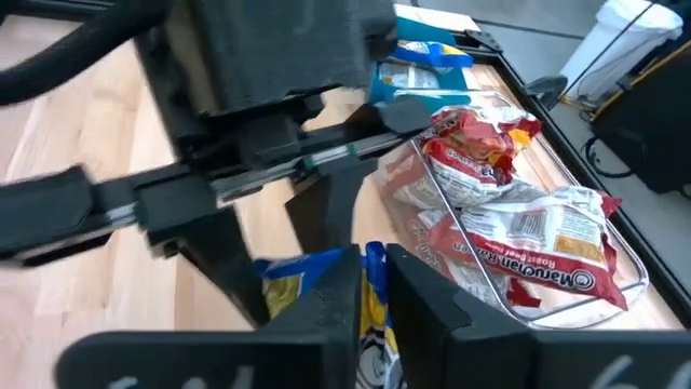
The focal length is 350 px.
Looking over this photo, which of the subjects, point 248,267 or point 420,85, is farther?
point 420,85

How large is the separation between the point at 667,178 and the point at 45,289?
243.6 cm

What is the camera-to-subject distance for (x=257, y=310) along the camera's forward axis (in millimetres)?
141

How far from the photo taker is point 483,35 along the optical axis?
66.8 cm

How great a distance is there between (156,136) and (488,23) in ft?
10.03

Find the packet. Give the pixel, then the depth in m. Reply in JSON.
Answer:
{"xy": [371, 259], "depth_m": 0.099}

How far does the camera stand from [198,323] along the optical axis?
0.27 metres

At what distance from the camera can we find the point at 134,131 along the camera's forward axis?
0.36 m

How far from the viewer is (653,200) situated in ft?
6.23

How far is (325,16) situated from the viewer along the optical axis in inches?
4.04

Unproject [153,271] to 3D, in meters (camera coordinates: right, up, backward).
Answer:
(-0.156, -0.062, -0.285)

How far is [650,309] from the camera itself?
1.305 ft

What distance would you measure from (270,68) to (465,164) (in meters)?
0.25

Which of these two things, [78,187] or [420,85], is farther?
[420,85]

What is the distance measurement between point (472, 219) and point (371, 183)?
0.406ft

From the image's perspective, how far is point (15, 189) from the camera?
103mm

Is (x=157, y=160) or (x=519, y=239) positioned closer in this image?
(x=519, y=239)

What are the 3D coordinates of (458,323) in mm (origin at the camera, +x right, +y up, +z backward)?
(20, -22, -60)
